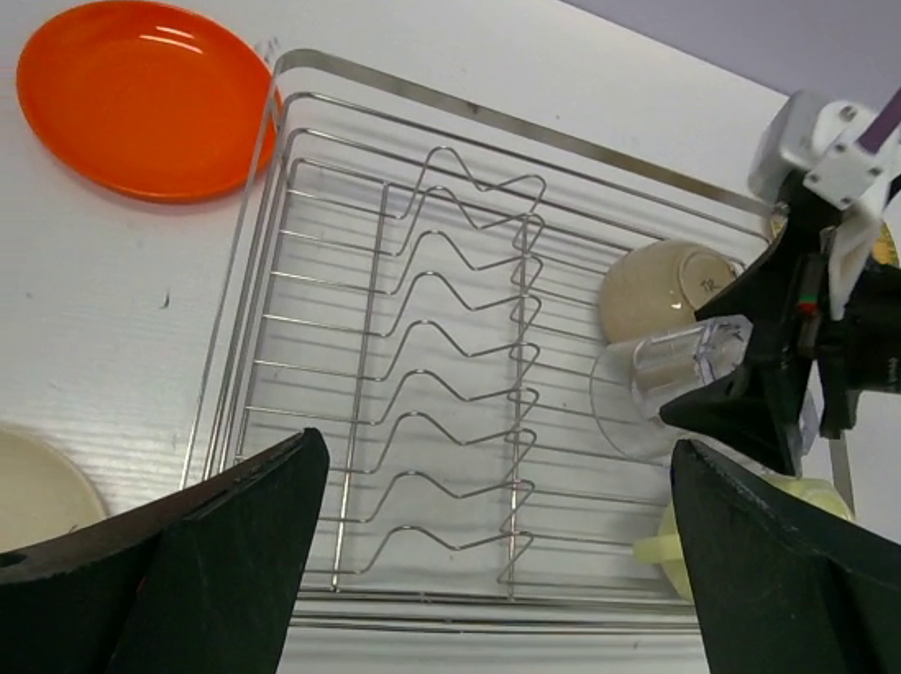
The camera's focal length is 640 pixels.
**Question:** Splitting the photo down the middle, which half would be wrong to throw away if the part of the orange plate at x=143, y=94 is needed, left or right?
a: right b: left
**Answer:** b

**Question:** When the beige bowl at x=654, y=287 is dragged toward the photo's centre, which side of it leads, left or right?
a: right b: left
**Answer:** b

